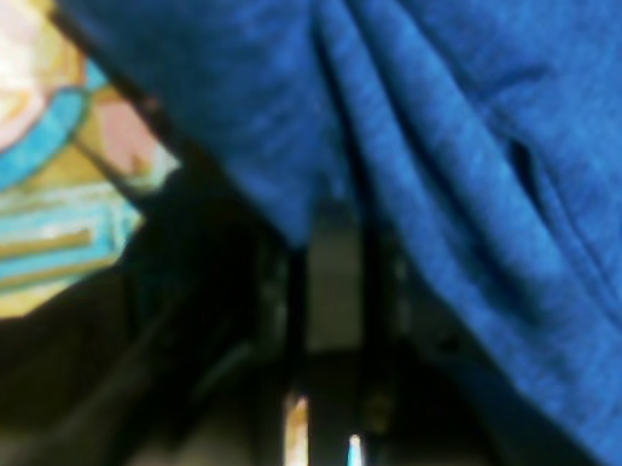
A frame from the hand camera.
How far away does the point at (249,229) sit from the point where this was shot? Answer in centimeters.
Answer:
Looks like 10.5 centimeters.
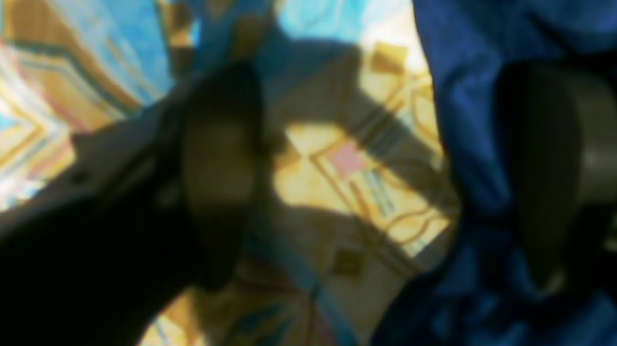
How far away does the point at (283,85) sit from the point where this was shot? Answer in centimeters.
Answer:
Looks like 11.9 centimeters.
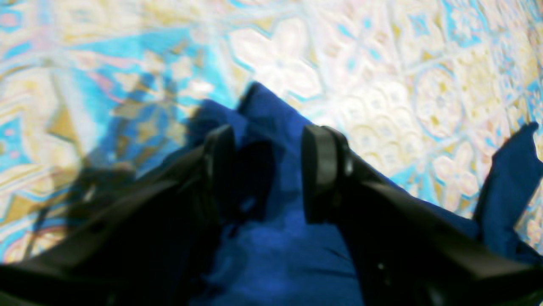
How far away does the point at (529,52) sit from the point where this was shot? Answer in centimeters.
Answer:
Looks like 35.3 centimeters.
